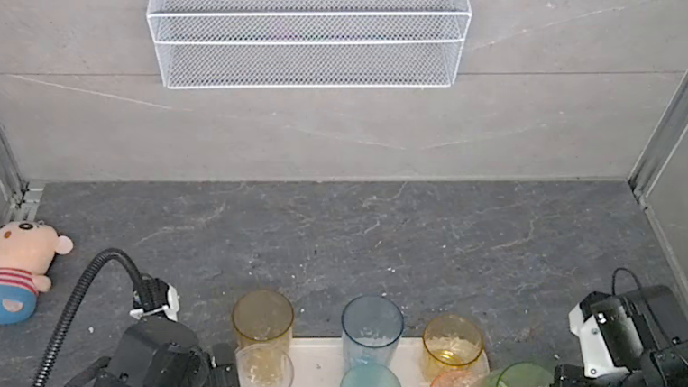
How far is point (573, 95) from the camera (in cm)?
112.7
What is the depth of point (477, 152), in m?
1.222
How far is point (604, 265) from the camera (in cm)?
112.4
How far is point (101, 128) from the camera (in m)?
1.169
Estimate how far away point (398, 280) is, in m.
1.099
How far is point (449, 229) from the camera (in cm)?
117.2
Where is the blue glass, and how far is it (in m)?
(372, 324), 0.865 m
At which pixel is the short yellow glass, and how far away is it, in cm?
(456, 342), 95.6 cm
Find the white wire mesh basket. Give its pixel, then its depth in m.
(389, 32), 0.905 m
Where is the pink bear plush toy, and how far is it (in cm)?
(18, 256), 103.8 cm
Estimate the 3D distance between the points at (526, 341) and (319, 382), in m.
0.330
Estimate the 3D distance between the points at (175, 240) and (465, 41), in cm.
57.8
